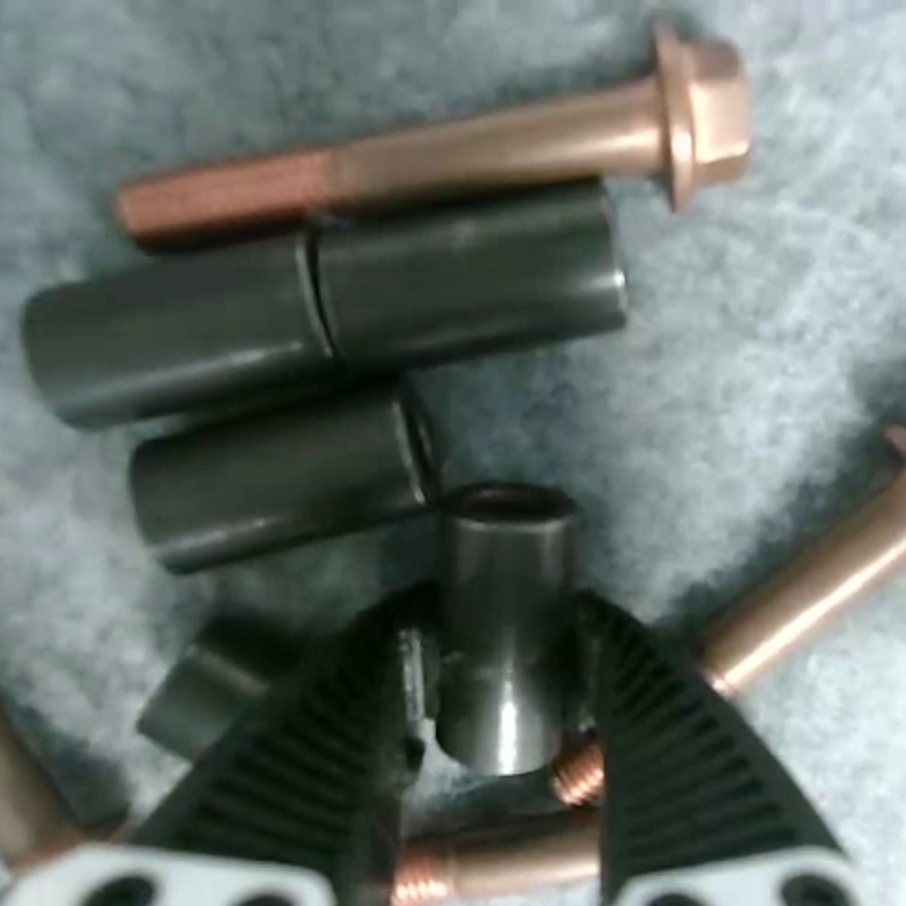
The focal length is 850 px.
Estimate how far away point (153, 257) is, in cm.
10.6
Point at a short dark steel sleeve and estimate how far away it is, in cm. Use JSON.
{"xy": [504, 550], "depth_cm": 9.8}
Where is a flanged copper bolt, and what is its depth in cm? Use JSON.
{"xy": [435, 153], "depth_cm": 9.4}
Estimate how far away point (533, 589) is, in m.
0.10
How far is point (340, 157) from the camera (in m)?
0.10
